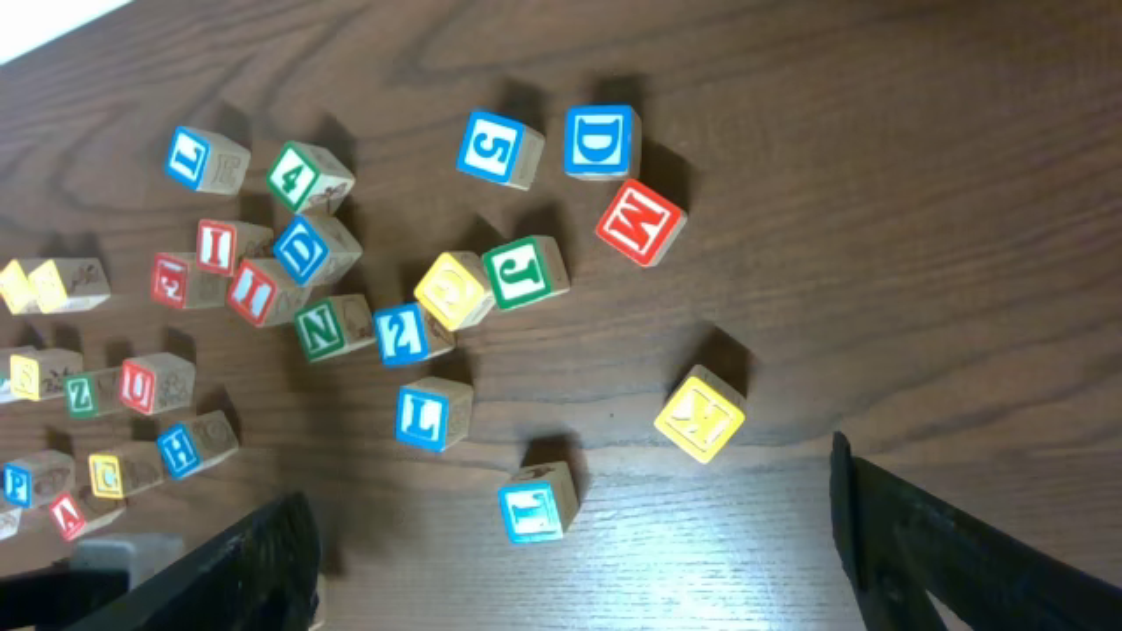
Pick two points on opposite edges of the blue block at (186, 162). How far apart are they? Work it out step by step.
Physical span ≈ 3.1 cm
Edges: (181, 182), (195, 134)
Span in the image = √((195 − 181)² + (182 − 134)²) = 50 px
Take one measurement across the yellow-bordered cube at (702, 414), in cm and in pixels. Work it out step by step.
Physical span ≈ 3.1 cm
Edges: (674, 392), (729, 435)
Span in the image = √((729 − 674)² + (435 − 392)²) = 70 px
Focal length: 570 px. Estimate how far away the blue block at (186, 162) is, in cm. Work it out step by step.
Depth = focal length × physical span / span in the image = 570 × 3.1 / 50 = 35.3 cm
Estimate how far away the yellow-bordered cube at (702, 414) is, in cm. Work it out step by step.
Depth = focal length × physical span / span in the image = 570 × 3.1 / 70 = 25.2 cm
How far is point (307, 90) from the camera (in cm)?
34.3
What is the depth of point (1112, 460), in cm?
23.5
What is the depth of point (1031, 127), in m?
0.233
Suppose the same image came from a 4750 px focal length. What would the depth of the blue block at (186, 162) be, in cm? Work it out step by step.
Depth = focal length × physical span / span in the image = 4750 × 3.1 / 50 = 294.5 cm
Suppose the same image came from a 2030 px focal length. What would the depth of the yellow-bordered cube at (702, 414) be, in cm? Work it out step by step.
Depth = focal length × physical span / span in the image = 2030 × 3.1 / 70 = 89.9 cm
